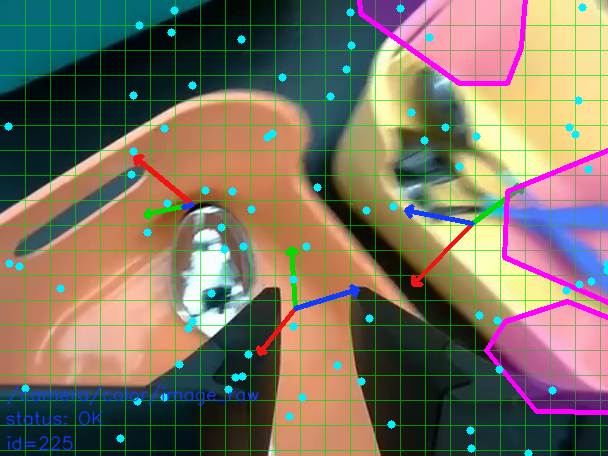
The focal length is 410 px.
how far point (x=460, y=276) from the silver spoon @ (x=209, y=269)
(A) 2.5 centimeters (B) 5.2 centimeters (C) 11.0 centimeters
C
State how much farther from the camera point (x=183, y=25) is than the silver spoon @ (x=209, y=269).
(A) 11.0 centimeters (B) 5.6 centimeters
B
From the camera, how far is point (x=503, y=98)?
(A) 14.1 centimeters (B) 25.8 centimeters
B
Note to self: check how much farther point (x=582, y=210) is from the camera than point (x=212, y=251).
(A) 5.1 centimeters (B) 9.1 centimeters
B
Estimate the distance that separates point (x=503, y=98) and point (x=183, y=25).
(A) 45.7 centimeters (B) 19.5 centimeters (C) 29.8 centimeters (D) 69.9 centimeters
B
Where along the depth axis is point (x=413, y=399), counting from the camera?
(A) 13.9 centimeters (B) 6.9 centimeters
B
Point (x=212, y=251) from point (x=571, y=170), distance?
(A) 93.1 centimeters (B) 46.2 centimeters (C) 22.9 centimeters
C
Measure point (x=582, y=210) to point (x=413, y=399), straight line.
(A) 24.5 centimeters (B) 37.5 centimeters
A
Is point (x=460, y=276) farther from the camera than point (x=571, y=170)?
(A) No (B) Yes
A
